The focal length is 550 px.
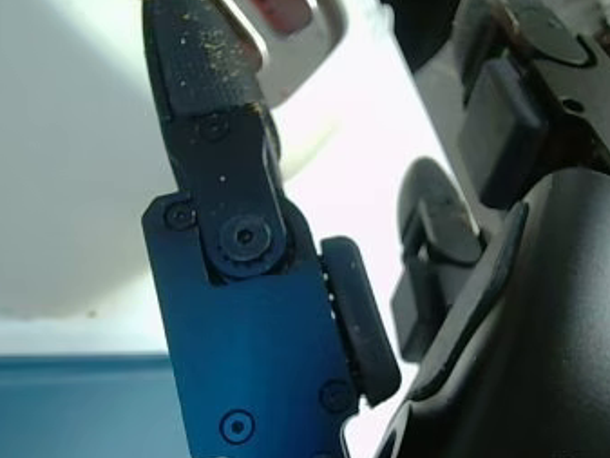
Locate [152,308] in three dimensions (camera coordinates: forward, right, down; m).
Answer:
(0.294, -0.078, 0.042)

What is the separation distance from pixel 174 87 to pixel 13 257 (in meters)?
0.166

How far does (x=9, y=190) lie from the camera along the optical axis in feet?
0.645

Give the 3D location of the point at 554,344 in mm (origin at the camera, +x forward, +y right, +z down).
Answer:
(59, 29, 13)

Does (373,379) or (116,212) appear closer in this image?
(373,379)

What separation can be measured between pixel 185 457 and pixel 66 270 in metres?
0.112

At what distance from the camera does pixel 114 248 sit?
209 mm

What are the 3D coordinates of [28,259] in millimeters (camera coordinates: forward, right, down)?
(223, -103, 13)

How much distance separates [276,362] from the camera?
74 millimetres

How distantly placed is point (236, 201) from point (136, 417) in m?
0.219

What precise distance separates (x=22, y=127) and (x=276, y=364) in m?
0.135

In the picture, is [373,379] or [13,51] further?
[13,51]

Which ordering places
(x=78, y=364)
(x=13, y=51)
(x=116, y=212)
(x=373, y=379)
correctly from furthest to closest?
1. (x=78, y=364)
2. (x=116, y=212)
3. (x=13, y=51)
4. (x=373, y=379)

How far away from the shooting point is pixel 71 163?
0.181 meters

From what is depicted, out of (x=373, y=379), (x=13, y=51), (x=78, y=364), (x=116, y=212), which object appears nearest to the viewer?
(x=373, y=379)

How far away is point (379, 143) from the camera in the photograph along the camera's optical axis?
50.7 centimetres

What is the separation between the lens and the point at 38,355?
0.251m

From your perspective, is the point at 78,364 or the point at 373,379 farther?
the point at 78,364

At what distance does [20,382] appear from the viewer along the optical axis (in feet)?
0.792

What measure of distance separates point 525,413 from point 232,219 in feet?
0.152

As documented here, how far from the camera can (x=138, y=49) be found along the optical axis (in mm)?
151

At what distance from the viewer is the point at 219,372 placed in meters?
0.075
